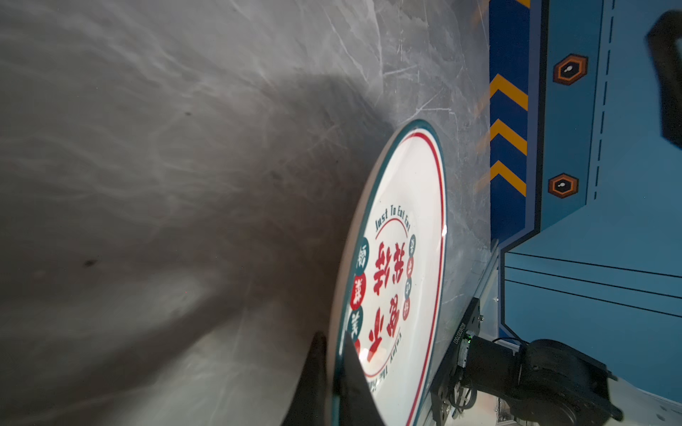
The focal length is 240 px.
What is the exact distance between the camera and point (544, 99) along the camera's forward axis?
453 millimetres

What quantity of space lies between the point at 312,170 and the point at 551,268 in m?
0.64

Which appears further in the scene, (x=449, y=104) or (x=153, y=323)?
(x=449, y=104)

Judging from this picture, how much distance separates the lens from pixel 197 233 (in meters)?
0.10

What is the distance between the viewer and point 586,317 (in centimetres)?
50.8

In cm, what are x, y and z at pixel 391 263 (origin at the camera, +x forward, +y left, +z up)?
(16.7, -4.2, -3.6)

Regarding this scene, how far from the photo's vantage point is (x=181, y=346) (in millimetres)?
94

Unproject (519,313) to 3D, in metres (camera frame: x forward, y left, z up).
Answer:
(0.597, -0.468, -0.246)

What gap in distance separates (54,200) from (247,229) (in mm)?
60

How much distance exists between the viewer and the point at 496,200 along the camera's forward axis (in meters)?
0.56

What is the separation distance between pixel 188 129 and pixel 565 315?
30.21 inches

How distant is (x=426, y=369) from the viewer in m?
0.21

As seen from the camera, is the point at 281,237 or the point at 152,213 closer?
the point at 152,213

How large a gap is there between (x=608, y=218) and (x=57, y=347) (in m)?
0.70

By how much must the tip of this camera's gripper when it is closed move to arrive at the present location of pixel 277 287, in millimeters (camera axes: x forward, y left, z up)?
(32, 28, 12)

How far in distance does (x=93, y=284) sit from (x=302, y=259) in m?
0.09

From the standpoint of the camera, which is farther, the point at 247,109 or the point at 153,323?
the point at 247,109

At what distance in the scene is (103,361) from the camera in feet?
0.26

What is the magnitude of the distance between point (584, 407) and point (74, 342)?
1.366ft

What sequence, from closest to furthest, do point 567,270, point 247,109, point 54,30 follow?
1. point 54,30
2. point 247,109
3. point 567,270

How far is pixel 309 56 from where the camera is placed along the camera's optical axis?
133 millimetres

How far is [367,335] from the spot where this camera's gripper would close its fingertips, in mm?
56

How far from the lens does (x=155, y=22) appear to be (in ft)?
0.27

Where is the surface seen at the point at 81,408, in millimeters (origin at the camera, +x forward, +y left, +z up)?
(75, 79, -59)

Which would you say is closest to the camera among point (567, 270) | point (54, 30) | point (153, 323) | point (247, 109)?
point (54, 30)

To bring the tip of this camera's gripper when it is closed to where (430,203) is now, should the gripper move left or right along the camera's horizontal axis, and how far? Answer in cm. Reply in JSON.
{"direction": "right", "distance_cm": 8.3}

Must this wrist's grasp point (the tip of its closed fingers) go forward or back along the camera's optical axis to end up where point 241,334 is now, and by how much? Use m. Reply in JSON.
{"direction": "forward", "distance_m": 0.018}
